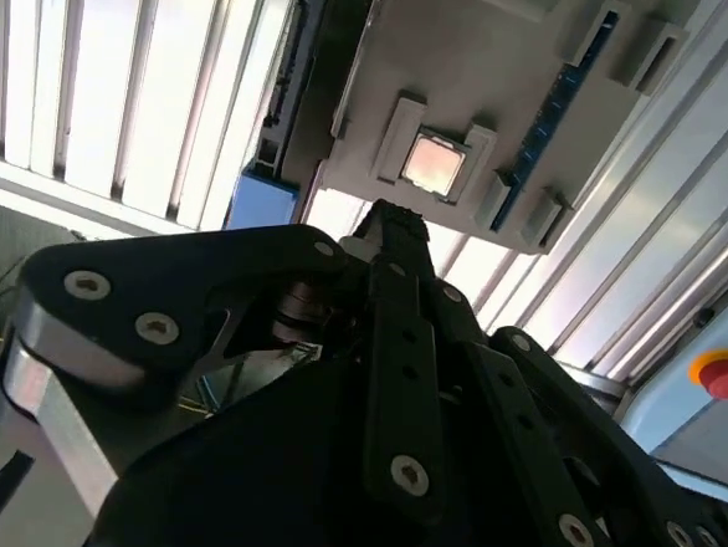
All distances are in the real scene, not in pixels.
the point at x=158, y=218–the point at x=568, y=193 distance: 28.6 centimeters.
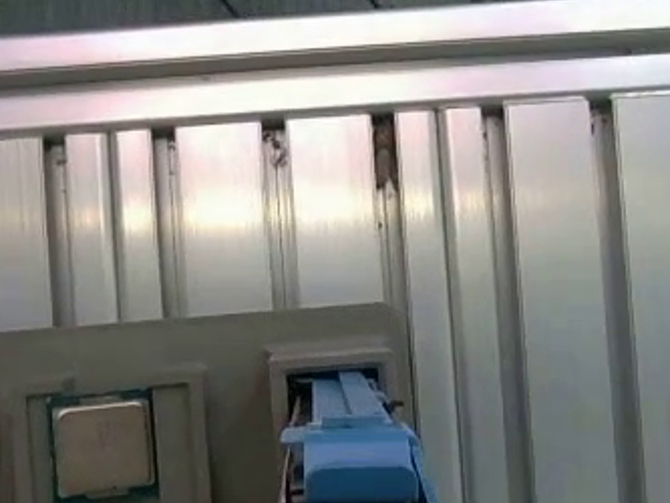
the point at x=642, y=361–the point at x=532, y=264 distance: 5.3 centimeters.
